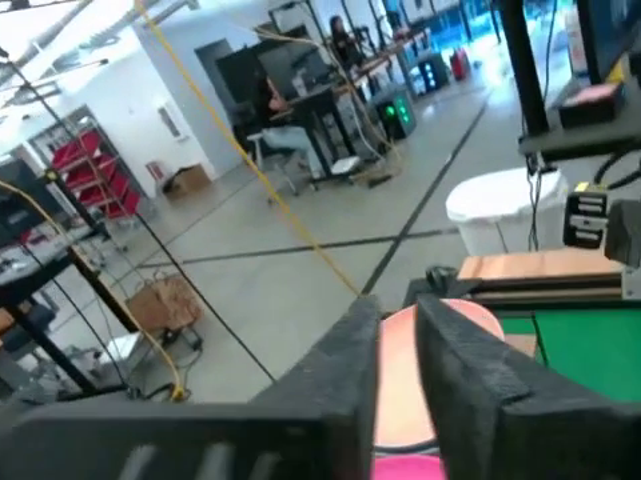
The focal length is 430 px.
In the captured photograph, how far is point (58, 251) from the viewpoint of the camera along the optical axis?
2.599 metres

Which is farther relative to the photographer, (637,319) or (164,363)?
(164,363)

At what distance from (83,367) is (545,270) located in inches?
122.60

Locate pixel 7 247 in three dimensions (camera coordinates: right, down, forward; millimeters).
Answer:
(-1688, 41, 2469)

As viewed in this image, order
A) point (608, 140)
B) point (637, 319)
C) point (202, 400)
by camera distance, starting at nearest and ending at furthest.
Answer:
1. point (637, 319)
2. point (608, 140)
3. point (202, 400)

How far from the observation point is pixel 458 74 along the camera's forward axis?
546.7cm

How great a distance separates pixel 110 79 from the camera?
20.235ft

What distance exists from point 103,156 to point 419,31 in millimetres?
4624

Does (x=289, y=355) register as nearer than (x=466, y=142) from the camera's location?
Yes

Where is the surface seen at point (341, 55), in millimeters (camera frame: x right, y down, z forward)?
(231, -2003, 4687)

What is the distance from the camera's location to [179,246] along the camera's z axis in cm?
519.3

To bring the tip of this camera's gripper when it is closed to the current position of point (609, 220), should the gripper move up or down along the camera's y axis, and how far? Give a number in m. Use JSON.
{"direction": "up", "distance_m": 0.039}

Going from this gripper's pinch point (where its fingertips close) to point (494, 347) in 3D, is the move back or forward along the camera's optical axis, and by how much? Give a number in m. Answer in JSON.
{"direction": "back", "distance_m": 0.036}

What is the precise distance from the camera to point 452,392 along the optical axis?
0.073 meters

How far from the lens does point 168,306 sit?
318.3cm

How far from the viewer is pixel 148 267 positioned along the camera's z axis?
465.6 cm

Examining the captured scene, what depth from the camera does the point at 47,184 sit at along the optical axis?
8.901 feet

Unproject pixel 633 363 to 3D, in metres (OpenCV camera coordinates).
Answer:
(0.429, 0.170, 0.551)

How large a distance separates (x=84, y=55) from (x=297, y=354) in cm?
565.8

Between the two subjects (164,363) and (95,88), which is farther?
(95,88)

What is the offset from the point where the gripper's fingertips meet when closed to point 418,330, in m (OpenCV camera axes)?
(0.002, 0.000, -0.014)

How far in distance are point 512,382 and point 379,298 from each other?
100.38 inches

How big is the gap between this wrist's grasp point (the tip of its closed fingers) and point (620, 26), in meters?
1.065

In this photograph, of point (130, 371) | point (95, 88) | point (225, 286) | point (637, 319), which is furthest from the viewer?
point (95, 88)

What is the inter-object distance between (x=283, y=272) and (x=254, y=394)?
1.249m

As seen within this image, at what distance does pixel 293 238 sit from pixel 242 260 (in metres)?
0.513

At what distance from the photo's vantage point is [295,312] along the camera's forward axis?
2.808 meters
